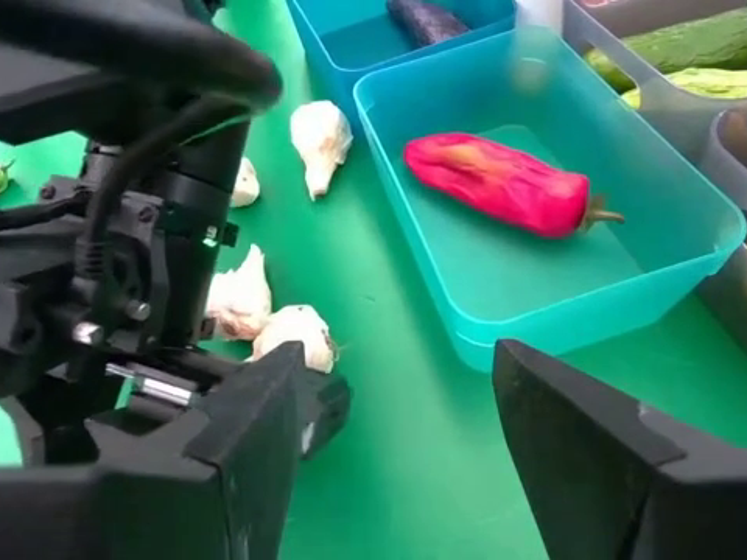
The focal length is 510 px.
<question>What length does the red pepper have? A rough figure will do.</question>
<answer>Roughly 5in at its longest.</answer>
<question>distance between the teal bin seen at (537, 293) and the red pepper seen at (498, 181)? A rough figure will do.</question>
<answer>I'd say 3in.</answer>
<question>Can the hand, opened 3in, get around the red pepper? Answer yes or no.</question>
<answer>yes</answer>
